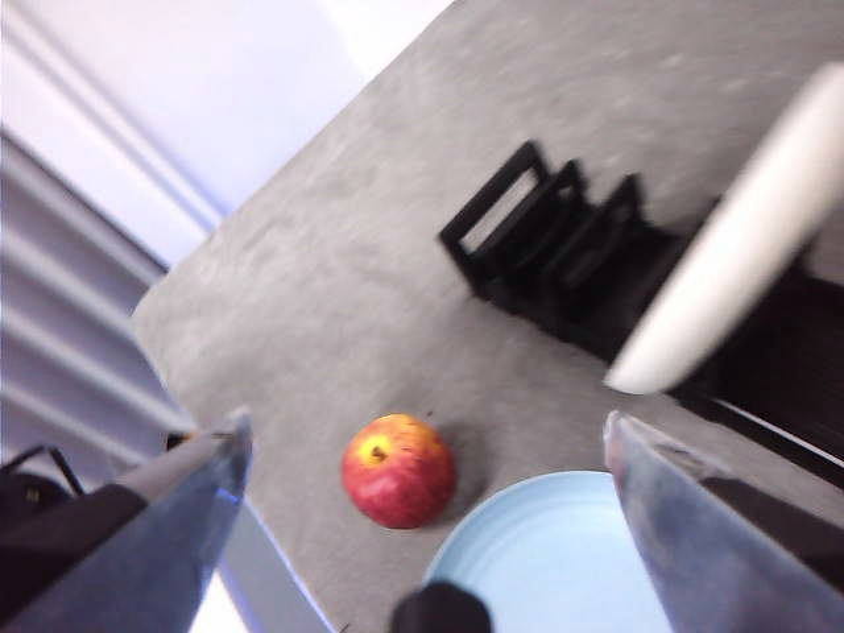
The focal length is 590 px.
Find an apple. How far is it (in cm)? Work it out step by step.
Location: (398, 470)
Edge pixels: (359, 432), (441, 514)
Span in pixels = √((441 - 359)² + (514 - 432)²) = 116 px
Physical span ≈ 7.7 cm
Distance = focal length · physical span / span in pixels = 590 · 7.7 / 116 = 39.2 cm
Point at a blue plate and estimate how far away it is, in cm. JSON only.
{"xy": [554, 561], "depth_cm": 35.9}
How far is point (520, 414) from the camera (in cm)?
42.9
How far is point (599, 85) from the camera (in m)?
0.614
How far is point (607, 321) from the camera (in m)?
0.435
